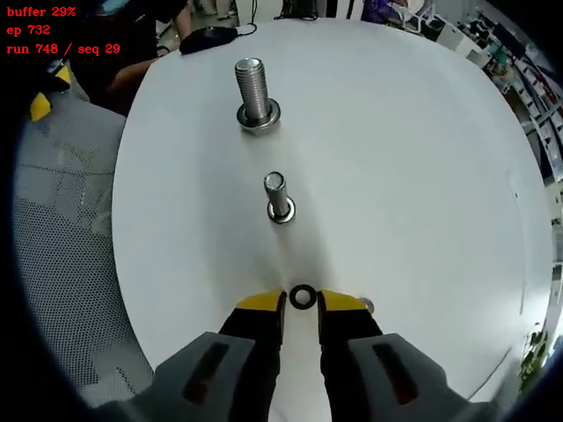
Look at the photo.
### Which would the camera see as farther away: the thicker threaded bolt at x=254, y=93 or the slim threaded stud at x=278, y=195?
the thicker threaded bolt

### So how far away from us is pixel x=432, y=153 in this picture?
15.2 centimetres

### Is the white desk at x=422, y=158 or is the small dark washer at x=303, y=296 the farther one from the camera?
the white desk

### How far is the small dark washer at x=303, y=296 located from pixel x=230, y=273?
5.7 centimetres

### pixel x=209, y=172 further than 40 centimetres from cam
no

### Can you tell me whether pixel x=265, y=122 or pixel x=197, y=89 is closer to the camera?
pixel x=265, y=122

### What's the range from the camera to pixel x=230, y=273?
13.0 centimetres

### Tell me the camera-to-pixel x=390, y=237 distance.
13.4 centimetres

